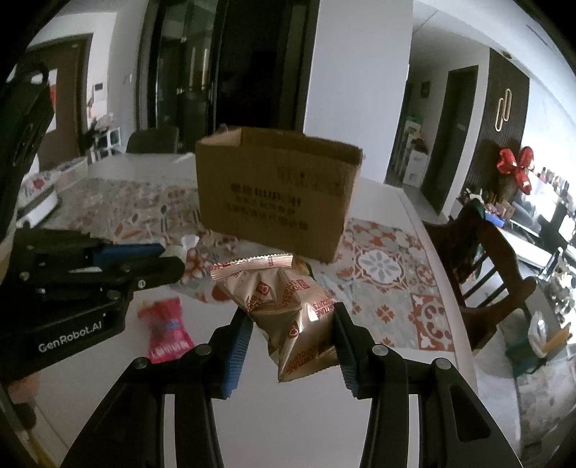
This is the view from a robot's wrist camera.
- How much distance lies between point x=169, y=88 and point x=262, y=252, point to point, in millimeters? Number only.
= 1972
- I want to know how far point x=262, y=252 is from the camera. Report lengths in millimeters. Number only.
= 329
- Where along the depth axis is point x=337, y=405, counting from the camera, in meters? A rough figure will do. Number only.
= 0.16
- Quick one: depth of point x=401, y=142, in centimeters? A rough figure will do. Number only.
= 308
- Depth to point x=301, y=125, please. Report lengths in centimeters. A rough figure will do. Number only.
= 127
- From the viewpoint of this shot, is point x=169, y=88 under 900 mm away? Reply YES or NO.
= NO.
